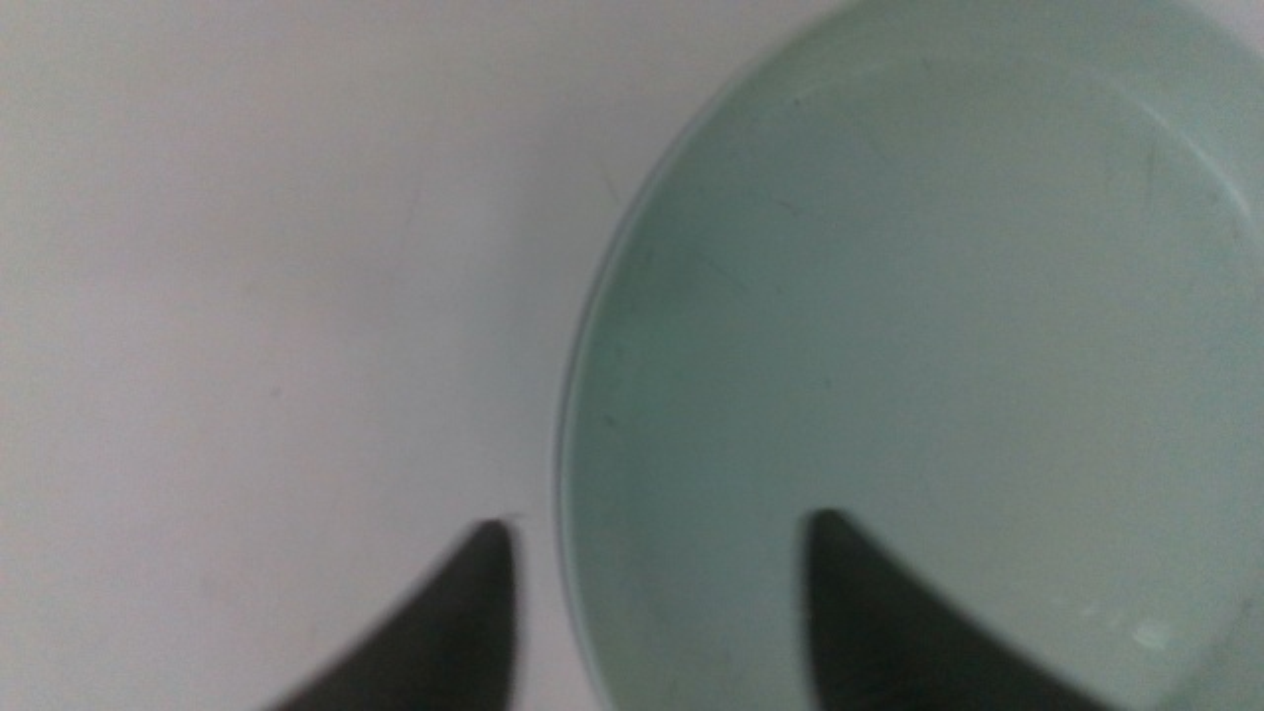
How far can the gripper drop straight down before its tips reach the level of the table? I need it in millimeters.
60
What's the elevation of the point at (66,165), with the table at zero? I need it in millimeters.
0
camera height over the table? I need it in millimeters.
173
